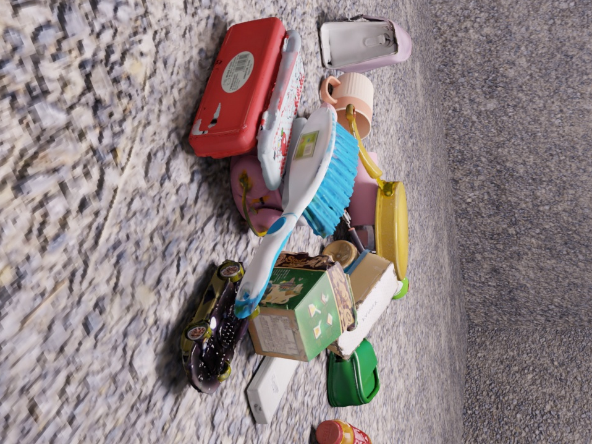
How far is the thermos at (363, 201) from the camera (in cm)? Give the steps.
Opposite edges: (369, 151), (365, 247)
True size parallel to the image plane ≈ 19.0 cm
Size in the image = √((369 − 365)² + (247 − 151)²) = 96 px
Focal length ≈ 570 px
Distance = focal length × true size ÷ size in the image = 570 × 19.0 ÷ 96 = 112.8 cm
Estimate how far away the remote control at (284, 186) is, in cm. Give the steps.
Opposite edges: (299, 117), (298, 225)
True size parallel to the image plane ≈ 13.5 cm
Size in the image = √((299 − 298)² + (225 − 117)²) = 108 px
Distance = focal length × true size ÷ size in the image = 570 × 13.5 ÷ 108 = 71.2 cm
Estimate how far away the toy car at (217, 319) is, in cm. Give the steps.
Opposite edges: (240, 262), (193, 386)
True size parallel to the image plane ≈ 13.8 cm
Size in the image = √((240 − 193)² + (386 − 262)²) = 133 px
Distance = focal length × true size ÷ size in the image = 570 × 13.8 ÷ 133 = 59.1 cm
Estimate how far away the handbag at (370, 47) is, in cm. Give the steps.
Opposite edges: (321, 56), (410, 36)
True size parallel to the image plane ≈ 17.8 cm
Size in the image = √((410 − 321)² + (56 − 36)²) = 91 px
Distance = focal length × true size ÷ size in the image = 570 × 17.8 ÷ 91 = 111.5 cm
